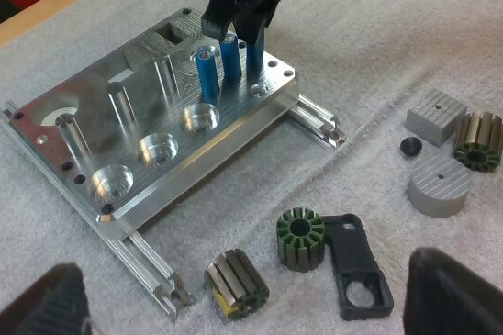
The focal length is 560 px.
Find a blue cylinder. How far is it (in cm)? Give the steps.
Position in the image: (204, 59)
Opposite edges: (203, 50), (212, 99)
Size in pixels = sqrt((212 - 203)**2 + (99 - 50)**2) = 50 px
Physical size ~ 4.9 cm
Depth = focal length * physical size / size in pixels = 560 * 4.9 / 50 = 54.9 cm
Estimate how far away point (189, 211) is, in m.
0.52
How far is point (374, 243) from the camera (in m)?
0.47
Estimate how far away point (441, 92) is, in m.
0.54
